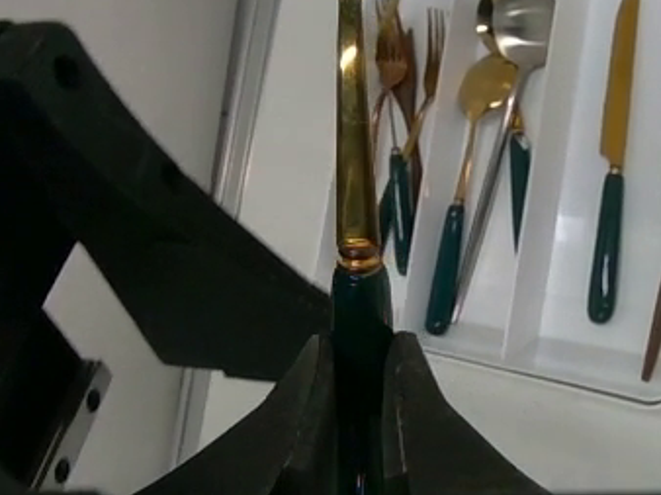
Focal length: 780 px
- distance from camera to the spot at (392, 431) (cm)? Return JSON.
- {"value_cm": 9.5}
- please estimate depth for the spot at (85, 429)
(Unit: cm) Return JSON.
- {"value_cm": 20.2}
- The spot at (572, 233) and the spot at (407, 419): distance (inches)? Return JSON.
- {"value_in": 14.0}
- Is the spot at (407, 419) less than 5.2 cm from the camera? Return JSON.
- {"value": false}
